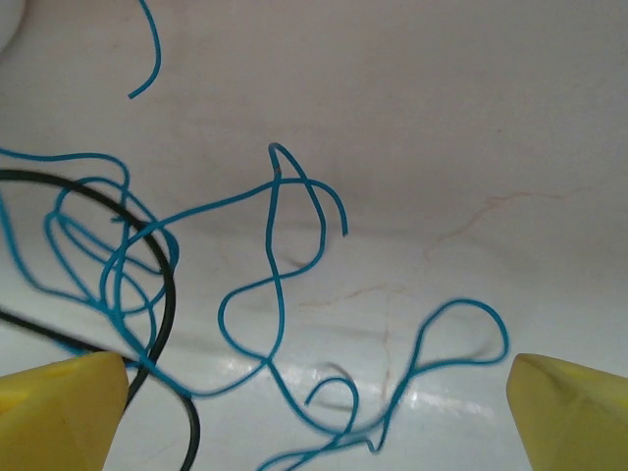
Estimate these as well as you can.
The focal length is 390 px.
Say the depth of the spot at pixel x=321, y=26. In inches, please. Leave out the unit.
5.6

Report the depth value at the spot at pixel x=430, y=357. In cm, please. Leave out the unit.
14.6

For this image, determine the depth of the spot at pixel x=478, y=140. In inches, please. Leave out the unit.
5.2

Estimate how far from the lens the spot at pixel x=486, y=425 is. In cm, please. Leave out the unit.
14.3

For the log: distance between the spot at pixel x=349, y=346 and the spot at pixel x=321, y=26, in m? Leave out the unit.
0.123

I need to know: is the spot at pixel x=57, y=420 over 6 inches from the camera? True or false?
False

